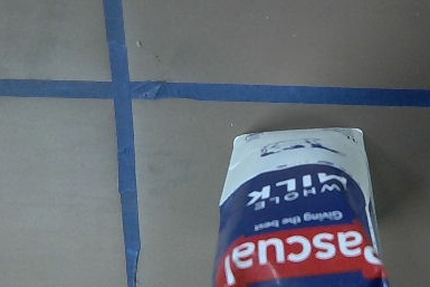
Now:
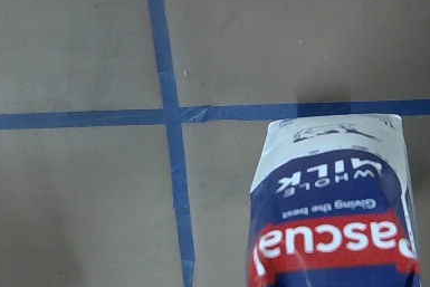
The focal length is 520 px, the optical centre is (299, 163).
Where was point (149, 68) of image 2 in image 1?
[97, 35]
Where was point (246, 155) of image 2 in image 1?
[201, 139]
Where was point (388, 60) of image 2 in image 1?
[361, 44]
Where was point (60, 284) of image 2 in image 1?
out of view
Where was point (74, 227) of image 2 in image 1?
[6, 207]
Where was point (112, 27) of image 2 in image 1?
out of view
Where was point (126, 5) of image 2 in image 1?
out of view
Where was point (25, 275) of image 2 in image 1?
out of view
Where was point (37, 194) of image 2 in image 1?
out of view
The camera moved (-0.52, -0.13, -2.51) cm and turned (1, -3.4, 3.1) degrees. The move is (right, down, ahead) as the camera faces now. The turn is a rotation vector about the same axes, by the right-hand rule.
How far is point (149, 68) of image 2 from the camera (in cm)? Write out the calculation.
In image 1: (97, 35)
Lens distortion: small
Without the rotation = (97, 35) rotated by (-1, 3.4, -3.1) degrees = (126, 57)
Parallax in x = 126 − 149 = -23 px
Pixels from centre = 126 − 299 = -173 px
Depth = (focal length × move right − pixels from centre × move ahead) ÷ parallax = (520 × (-0.52) − (-173) × (-2.51)) ÷ (-23) = (-270.4 − 434.23) ÷ (-23) = -704.63 ÷ (-23) = 30.6 cm
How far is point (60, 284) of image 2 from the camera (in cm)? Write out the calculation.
In image 1: out of view, so can't triangulate
Depth by eye ≈ 36.5 cm
